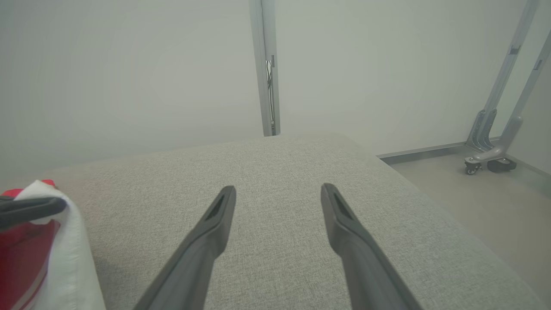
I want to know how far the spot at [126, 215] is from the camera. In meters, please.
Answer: Approximately 0.263 meters.
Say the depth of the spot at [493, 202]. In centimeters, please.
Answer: Approximately 74.1 centimeters.
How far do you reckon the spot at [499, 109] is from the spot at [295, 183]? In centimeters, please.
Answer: Approximately 116.4 centimeters.
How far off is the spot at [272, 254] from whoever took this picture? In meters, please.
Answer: Approximately 0.214 meters.
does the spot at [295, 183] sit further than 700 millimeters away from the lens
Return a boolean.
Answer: False
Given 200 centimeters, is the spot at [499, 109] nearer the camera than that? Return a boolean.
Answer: True
